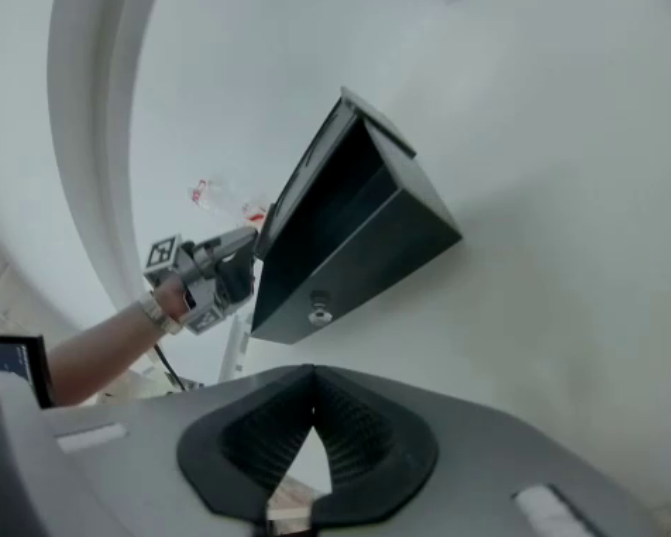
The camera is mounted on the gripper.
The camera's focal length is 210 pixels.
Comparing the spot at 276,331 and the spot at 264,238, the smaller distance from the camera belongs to the spot at 276,331.
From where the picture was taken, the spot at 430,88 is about 20.0 cm away.
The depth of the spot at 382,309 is 16.3 cm.
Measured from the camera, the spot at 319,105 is 39.8 cm away.
